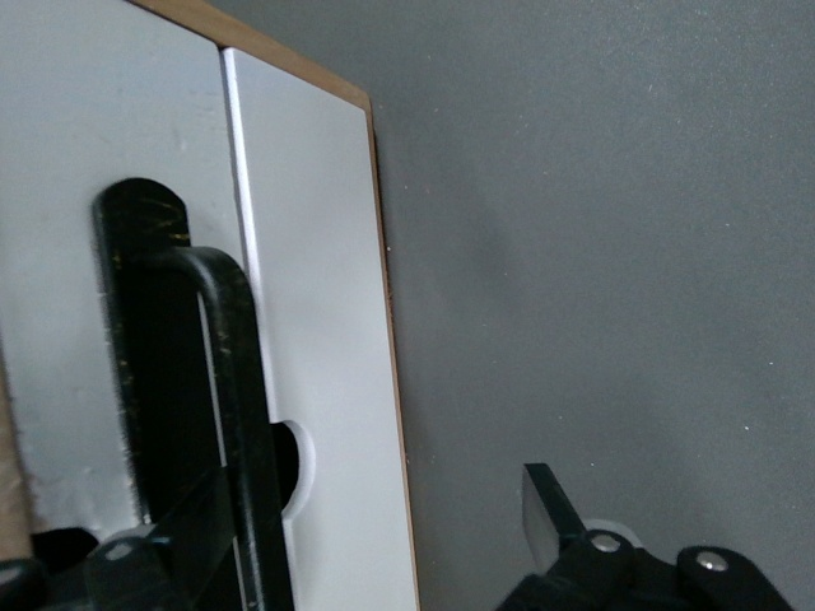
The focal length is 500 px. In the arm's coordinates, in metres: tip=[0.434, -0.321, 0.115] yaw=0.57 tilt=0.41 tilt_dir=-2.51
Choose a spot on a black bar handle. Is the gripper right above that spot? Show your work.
Black bar handle: at (236, 382)
Where the gripper would land: (483, 396)
Gap right in the image ≈ -0.022 m
Gap up in the image ≈ 0.046 m
Image right, in the arm's axes = (cos(yaw), sin(yaw)) = (cos(0.57), sin(0.57)) = (0.842, 0.540)
Image up, in the arm's axes = (-sin(yaw), cos(yaw)) = (-0.540, 0.842)
Move = gap right × image right + gap up × image up = -0.022 × (0.842, 0.540) + 0.046 × (-0.540, 0.842) = (-0.043, 0.027) m
Goal = tip + move = (0.434, -0.321) + (-0.043, 0.027) = (0.391, -0.294) m
Distance to move = √((-0.043)² + 0.027²) = 0.051 m
Lined up (within 0.02 m)? 0.051 ≥ 0.02, so no
